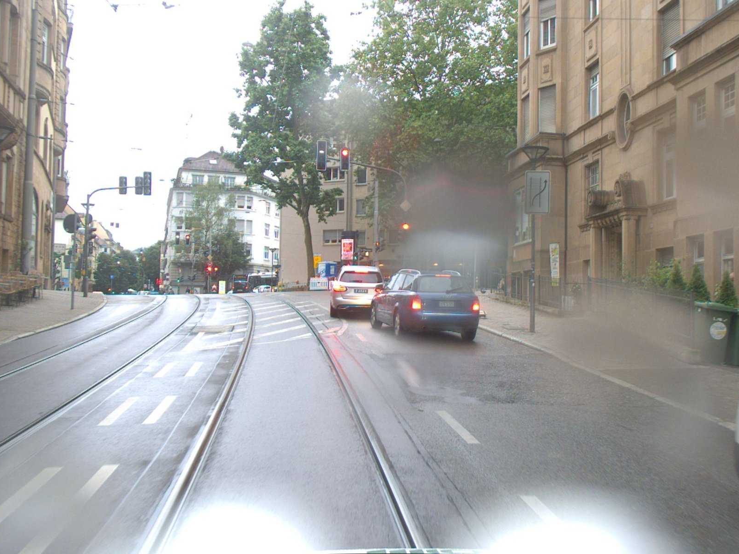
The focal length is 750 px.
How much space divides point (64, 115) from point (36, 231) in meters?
12.8

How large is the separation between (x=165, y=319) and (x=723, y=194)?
14.3 metres

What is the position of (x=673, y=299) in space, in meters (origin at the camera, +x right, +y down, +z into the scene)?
(5.92, 0.43, 14.37)

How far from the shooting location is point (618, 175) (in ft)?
76.7

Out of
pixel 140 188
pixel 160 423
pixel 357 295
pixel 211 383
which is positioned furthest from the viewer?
pixel 140 188

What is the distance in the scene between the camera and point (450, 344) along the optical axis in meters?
15.4

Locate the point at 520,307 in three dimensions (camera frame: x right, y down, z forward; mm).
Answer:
(5345, 1024, 26267)

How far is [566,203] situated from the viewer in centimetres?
2751

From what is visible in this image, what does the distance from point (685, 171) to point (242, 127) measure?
52057 mm

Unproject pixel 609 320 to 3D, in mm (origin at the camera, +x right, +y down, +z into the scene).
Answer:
(6034, 1041, 18626)

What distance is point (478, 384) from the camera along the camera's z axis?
9.89m

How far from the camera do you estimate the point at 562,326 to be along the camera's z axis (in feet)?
62.5

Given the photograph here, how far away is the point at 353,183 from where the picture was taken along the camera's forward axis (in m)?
73.5

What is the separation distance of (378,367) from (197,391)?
310 centimetres

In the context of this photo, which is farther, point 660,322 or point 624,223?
point 624,223

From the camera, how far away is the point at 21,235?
94.9 ft

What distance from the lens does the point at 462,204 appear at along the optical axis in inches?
2337

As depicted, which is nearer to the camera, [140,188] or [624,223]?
[624,223]

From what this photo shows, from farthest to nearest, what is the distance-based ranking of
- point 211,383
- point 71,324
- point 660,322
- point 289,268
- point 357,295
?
point 289,268 > point 357,295 > point 71,324 > point 660,322 > point 211,383

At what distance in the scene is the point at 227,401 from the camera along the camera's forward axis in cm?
850

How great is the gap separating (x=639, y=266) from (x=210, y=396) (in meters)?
16.3

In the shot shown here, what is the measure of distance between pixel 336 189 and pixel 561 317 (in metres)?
44.1

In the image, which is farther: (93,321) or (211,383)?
(93,321)
